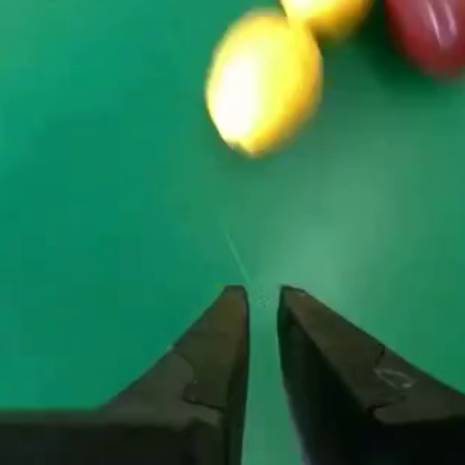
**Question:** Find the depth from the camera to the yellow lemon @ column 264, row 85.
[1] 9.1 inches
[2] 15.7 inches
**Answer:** 1

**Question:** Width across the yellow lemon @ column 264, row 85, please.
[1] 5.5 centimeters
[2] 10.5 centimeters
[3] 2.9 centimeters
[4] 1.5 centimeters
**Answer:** 1

